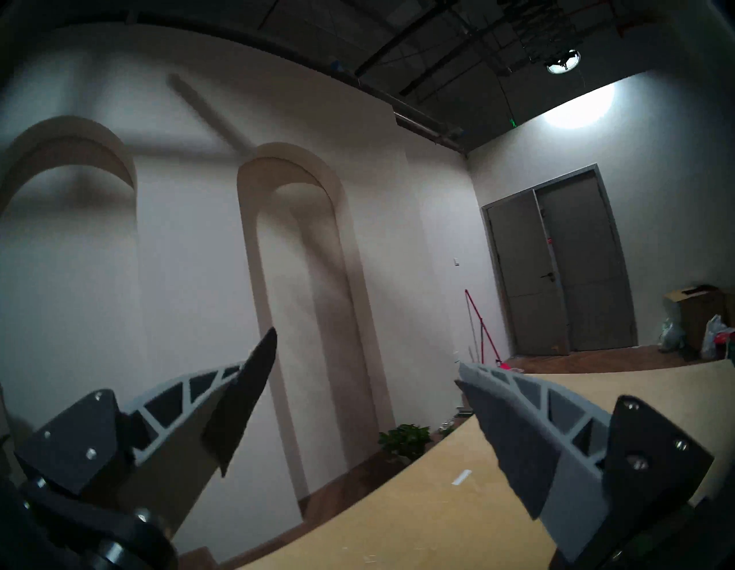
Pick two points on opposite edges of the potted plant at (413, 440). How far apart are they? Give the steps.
Physical size ≈ 28.5 cm
Edges: (385, 451), (429, 435)
Size in pixels = √((429 − 385)² + (451 − 435)²) = 47 px
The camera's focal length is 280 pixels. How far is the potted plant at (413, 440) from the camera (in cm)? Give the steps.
Distance = focal length × physical size / size in pixels = 280 × 28.5 / 47 = 169.8 cm
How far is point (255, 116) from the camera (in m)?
1.637
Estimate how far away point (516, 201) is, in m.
3.520
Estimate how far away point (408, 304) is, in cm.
220.8
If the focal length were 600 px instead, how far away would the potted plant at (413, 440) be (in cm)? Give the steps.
Distance = focal length × physical size / size in pixels = 600 × 28.5 / 47 = 363.8 cm
